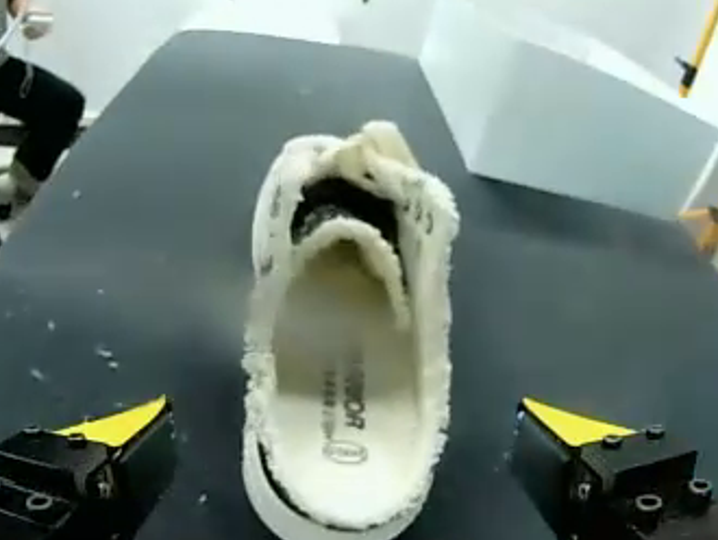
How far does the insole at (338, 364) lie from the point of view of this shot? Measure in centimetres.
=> 19.4 cm.
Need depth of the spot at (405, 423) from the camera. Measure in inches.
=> 6.9 in.
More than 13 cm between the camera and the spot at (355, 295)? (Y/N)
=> Y.
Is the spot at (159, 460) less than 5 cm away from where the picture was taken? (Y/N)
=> N.
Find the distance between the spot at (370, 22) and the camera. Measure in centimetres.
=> 145.5 cm.
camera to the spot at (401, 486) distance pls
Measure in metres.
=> 0.147 m.
